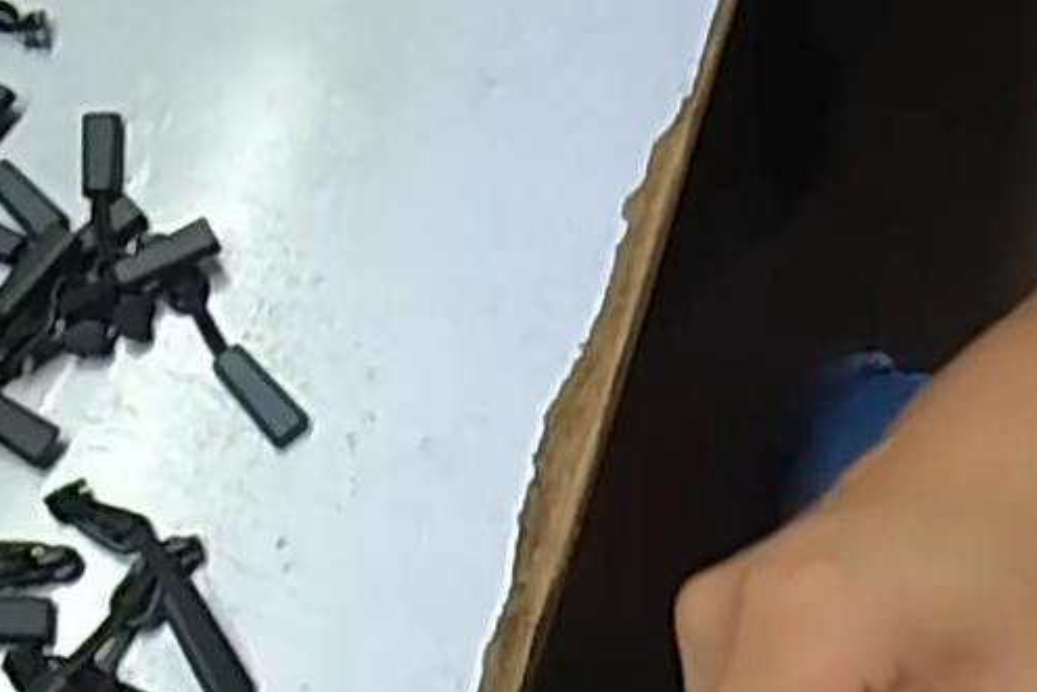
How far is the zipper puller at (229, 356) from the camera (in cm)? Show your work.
Edges: (175, 281), (296, 444)
Physical size ≈ 4.4 cm
Size in pixels = √((296 - 175)² + (444 - 281)²) = 203 px
Focal length ≈ 1360 px
Distance from the camera = focal length × physical size / size in pixels = 1360 × 4.4 / 203 = 29.5 cm
